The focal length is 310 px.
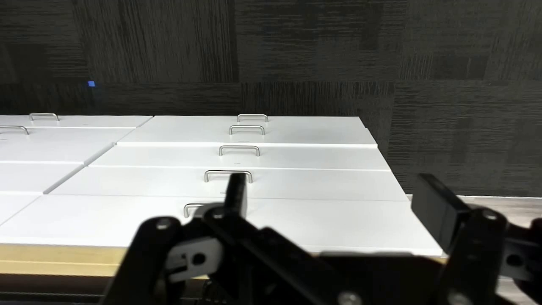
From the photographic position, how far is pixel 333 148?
35.33 inches

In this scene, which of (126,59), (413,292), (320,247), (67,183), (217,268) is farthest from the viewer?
(126,59)

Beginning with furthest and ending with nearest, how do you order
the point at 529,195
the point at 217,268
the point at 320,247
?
the point at 529,195 > the point at 320,247 > the point at 217,268

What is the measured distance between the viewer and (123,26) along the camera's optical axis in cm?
121.7

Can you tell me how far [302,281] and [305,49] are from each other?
1212mm

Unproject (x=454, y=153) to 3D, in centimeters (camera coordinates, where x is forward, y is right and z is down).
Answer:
(132.2, 77.0, 0.2)

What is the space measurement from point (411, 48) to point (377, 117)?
0.290 m

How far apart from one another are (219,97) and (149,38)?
13.76 inches

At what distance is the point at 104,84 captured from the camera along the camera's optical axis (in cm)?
132.2

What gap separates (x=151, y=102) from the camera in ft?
4.382

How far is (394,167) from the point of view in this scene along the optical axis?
136.6 centimetres

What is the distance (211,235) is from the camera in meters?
0.109

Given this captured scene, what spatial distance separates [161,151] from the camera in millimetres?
890

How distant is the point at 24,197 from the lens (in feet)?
2.222

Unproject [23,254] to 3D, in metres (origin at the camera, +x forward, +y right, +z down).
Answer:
(0.508, -0.407, 0.165)

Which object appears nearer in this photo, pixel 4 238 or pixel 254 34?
pixel 4 238

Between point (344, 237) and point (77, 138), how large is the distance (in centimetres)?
92.3

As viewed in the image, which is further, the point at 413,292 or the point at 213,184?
the point at 213,184

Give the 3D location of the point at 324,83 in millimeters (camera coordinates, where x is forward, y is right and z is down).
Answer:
(1249, 205, -281)

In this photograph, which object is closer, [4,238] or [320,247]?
[320,247]

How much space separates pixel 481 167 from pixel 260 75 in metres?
1.023

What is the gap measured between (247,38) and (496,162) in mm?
1161

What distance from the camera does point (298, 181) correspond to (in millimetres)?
719
